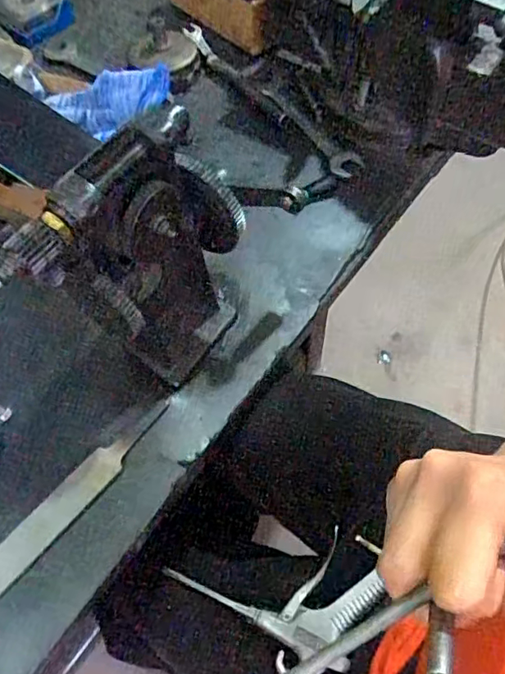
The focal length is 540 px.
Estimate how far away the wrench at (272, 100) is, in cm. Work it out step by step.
Edge pixels: (183, 28), (356, 175)
True size across the view ≈ 24.2 cm
Apparent size = √((356 − 183)² + (175 − 28)²) = 227 px
Distance from the camera = focal length × true size ÷ apparent size = 540 × 24.2 ÷ 227 = 57.6 cm
